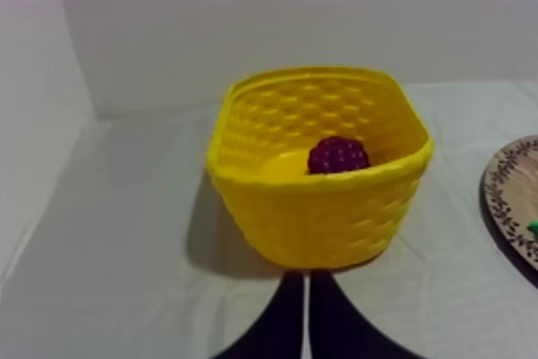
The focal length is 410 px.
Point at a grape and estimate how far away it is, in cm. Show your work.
Pixel: (339, 153)
Edge pixels: (308, 158), (365, 150)
Size in pixels = sqrt((365 - 308)^2 + (158 - 150)^2) = 58 px
Real size: about 6.3 cm
Distance from the camera = focal length * real size / size in pixels = 410 * 6.3 / 58 = 44.5 cm
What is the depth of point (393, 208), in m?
0.327
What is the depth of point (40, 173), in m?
0.496
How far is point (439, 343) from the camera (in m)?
0.300
